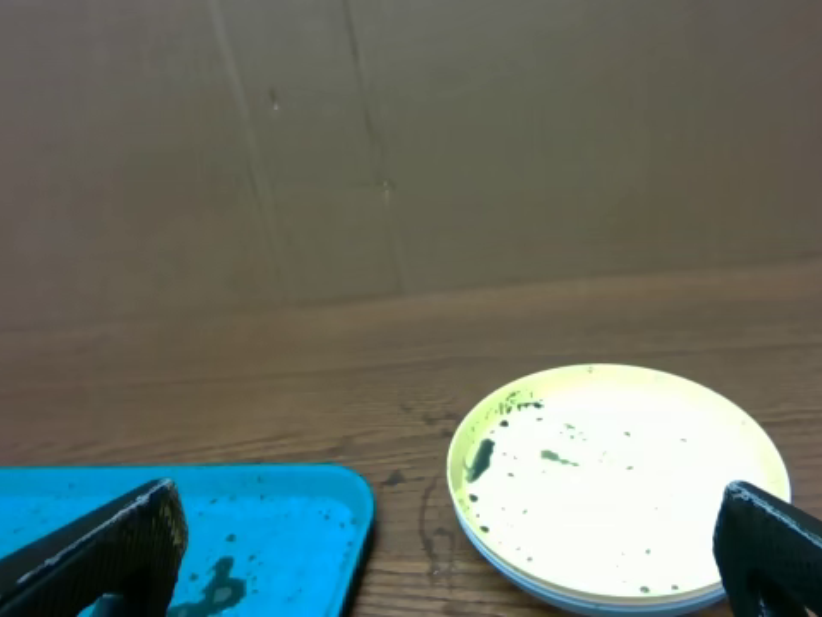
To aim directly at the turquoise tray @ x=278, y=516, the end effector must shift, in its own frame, down.
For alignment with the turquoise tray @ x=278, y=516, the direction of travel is left.
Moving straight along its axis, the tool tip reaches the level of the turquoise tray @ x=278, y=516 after 193 mm.
